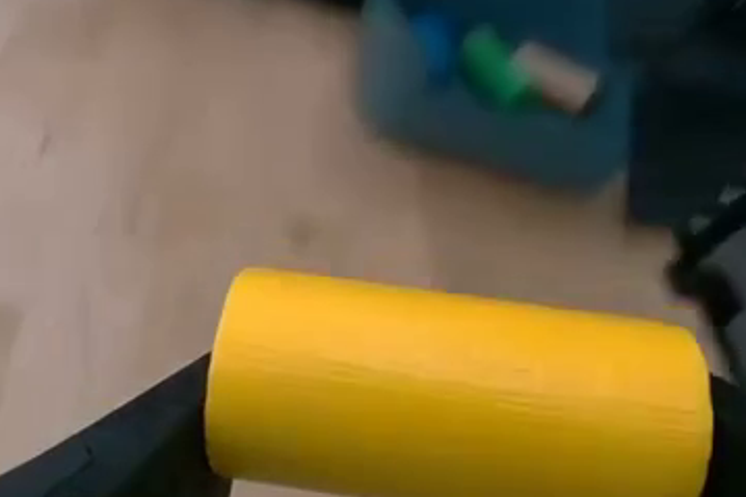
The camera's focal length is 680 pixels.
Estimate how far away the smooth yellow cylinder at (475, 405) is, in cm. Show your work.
True size ≈ 6.1 cm
Edges: (209, 369), (710, 438)
Size in the image = √((710 − 209)² + (438 − 369)²) = 506 px
Distance from the camera = focal length × true size ÷ size in the image = 680 × 6.1 ÷ 506 = 8.2 cm
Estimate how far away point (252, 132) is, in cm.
37.2
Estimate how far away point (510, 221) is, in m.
0.41
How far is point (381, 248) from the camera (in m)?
0.35
